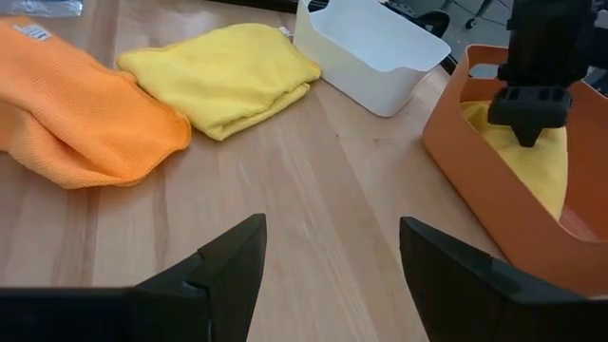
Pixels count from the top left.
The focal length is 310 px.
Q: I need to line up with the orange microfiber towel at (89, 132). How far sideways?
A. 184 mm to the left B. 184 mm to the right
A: A. 184 mm to the left
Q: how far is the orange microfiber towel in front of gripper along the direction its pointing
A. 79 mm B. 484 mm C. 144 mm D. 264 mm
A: C. 144 mm
